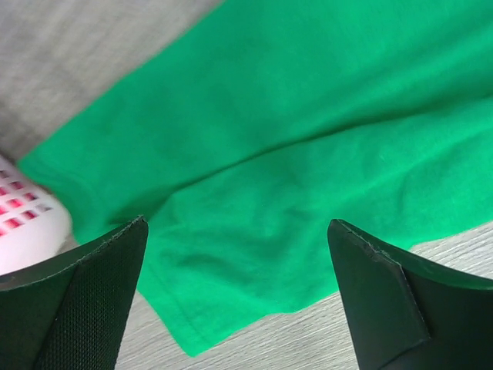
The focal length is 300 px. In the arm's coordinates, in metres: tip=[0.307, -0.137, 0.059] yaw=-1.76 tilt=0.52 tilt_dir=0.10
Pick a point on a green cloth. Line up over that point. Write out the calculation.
Green cloth: at (291, 116)
Going straight down, the gripper lands at: (251, 193)
Error right in the image ≈ 0.022 m
Error up in the image ≈ 0.047 m
Image right, in the arm's axes = (cos(yaw), sin(yaw)) = (cos(-1.76), sin(-1.76)) = (-0.188, -0.982)
Image up, in the arm's axes = (-sin(yaw), cos(yaw)) = (0.982, -0.188)
Move = error right × image right + error up × image up = 0.022 × (-0.188, -0.982) + 0.047 × (0.982, -0.188) = (0.042, -0.030) m
Target = tip + move = (0.307, -0.137) + (0.042, -0.030) = (0.349, -0.167) m
Length of the move = √(0.042² + (-0.030)²) = 0.052 m
Lined up already (within 0.02 m)? 0.052 ≥ 0.02, so no
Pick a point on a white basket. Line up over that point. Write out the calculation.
White basket: at (35, 220)
Going straight down, the gripper lands at: (251, 193)
Error right in the image ≈ -0.129 m
Error up in the image ≈ -0.014 m
Image right, in the arm's axes = (cos(yaw), sin(yaw)) = (cos(-1.76), sin(-1.76)) = (-0.188, -0.982)
Image up, in the arm's axes = (-sin(yaw), cos(yaw)) = (0.982, -0.188)
Move = error right × image right + error up × image up = -0.129 × (-0.188, -0.982) + (-0.014) × (0.982, -0.188) = (0.011, 0.129) m
Target = tip + move = (0.307, -0.137) + (0.011, 0.129) = (0.318, -0.008) m
Length of the move = √(0.011² + 0.129²) = 0.129 m
Lined up already (within 0.02 m)? 0.129 ≥ 0.02, so no
